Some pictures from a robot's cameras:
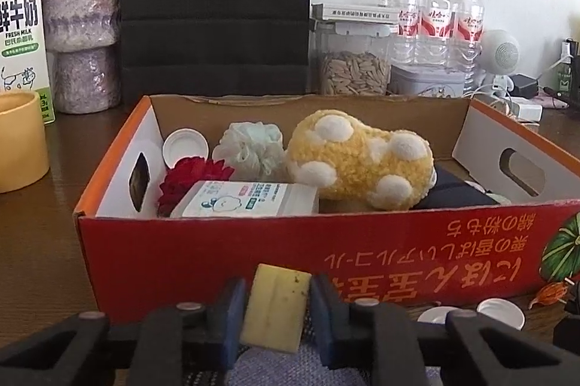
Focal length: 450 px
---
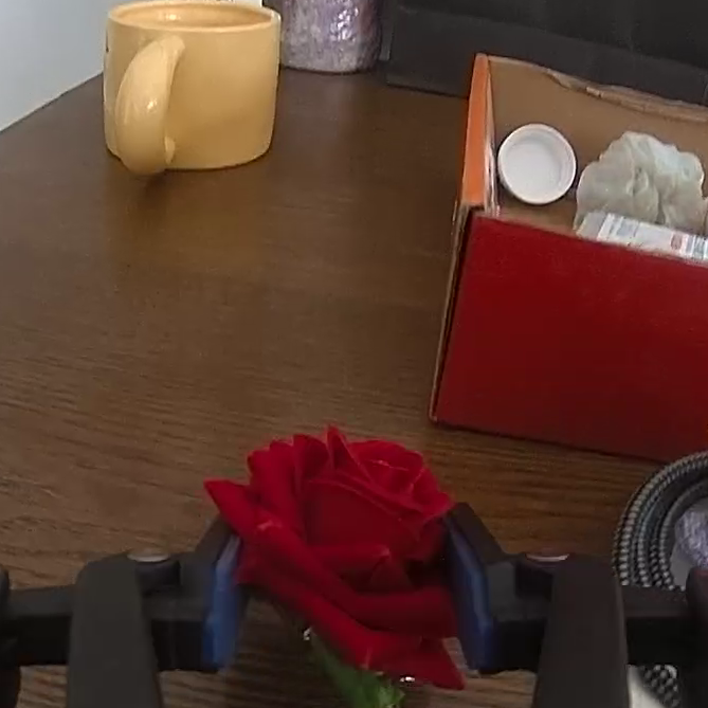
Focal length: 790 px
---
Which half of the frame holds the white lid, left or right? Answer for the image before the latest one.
left
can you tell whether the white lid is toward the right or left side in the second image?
right
